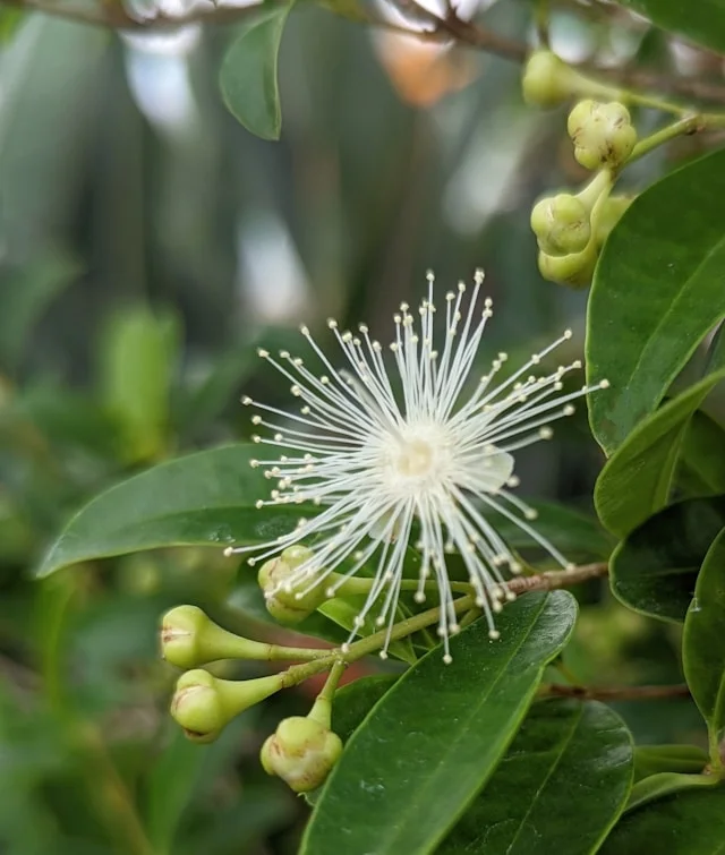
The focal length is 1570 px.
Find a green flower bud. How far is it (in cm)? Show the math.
Position in the image: (206, 640)
Endpoints: (161, 631), (292, 657)
Size in pixels = √((292 - 161)² + (657 - 631)²) = 134 px
Physical size ≈ 1.0 cm
Depth = focal length × physical size / size in pixels = 1570 × 1.0 / 134 = 11.7 cm
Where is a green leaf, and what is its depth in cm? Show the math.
Position in the image: (175, 511)
Endpoints: (45, 556), (267, 486)
Size in pixels = √((267 - 45)² + (556 - 486)²) = 233 px
Physical size ≈ 2.0 cm
Depth = focal length × physical size / size in pixels = 1570 × 2.0 / 233 = 13.5 cm
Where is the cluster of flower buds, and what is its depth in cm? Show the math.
Position in the image: (593, 150)
Endpoints: (579, 73), (579, 285)
Size in pixels = 285 - 73 = 212 px
Physical size ≈ 1.6 cm
Depth = focal length × physical size / size in pixels = 1570 × 1.6 / 212 = 11.8 cm
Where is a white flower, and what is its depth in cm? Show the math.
Position in the image: (410, 458)
Endpoints: (352, 634), (482, 274)
Size in pixels = √((482 - 352)² + (634 - 274)²) = 383 px
Physical size ≈ 3.1 cm
Depth = focal length × physical size / size in pixels = 1570 × 3.1 / 383 = 12.7 cm
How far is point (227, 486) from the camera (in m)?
0.135
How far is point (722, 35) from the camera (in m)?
0.123
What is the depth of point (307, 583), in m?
0.119
